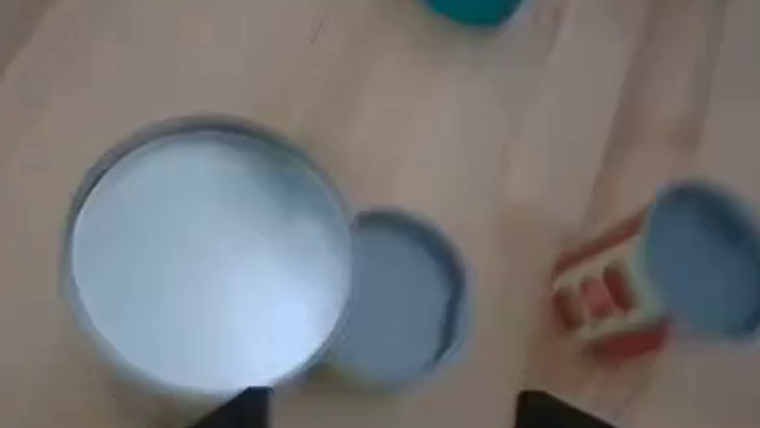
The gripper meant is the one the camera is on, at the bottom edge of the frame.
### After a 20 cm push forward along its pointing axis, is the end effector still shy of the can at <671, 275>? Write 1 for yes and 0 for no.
0

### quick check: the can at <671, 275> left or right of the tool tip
The can at <671, 275>? right.

